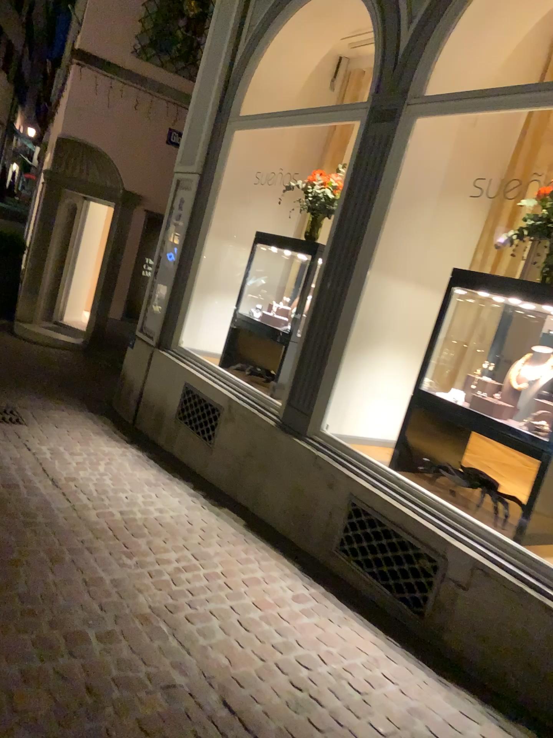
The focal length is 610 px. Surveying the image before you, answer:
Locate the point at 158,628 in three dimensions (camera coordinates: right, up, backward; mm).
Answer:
(-466, -1062, -2432)

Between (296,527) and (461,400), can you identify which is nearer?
(461,400)

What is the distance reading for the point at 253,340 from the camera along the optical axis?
15.5ft

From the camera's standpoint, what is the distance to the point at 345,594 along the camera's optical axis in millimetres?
3084

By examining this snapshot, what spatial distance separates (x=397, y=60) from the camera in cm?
366

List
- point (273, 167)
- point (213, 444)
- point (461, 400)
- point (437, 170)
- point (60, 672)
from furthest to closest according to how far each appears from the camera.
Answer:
point (273, 167) > point (213, 444) > point (437, 170) > point (461, 400) > point (60, 672)

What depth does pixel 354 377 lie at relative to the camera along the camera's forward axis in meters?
3.82

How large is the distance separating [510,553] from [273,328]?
251 cm

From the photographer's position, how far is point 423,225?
3775mm

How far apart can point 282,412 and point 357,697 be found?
6.69 ft

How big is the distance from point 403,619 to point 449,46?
3062 mm

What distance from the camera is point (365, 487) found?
3230 millimetres

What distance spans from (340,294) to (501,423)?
1235 mm

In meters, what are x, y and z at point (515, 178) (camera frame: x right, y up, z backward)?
(1.45, 1.10, -3.70)

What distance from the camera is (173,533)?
3.40 metres

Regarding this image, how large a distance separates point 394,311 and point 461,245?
2.09 ft

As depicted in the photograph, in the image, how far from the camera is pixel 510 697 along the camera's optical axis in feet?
7.87

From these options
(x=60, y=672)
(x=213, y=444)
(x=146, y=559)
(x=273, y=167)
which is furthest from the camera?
(x=273, y=167)

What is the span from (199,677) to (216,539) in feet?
4.21

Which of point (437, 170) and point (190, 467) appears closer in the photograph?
point (437, 170)

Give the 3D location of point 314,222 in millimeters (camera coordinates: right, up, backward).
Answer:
(303, 1096, -4828)

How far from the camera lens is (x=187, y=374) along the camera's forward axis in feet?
16.2
